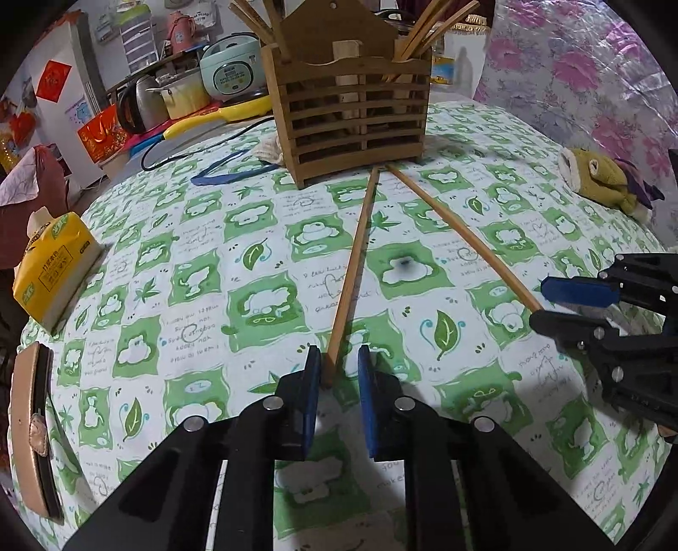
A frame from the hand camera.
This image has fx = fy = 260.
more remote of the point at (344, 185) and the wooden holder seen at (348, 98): the point at (344, 185)
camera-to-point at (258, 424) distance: 2.5 inches
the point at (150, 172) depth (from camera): 12.9 inches
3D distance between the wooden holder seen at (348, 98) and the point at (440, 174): 4.7 inches
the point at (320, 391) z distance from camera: 4.7 inches
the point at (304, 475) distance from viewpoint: 3.7 inches
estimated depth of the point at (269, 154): 9.9 inches
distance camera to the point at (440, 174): 9.1 inches
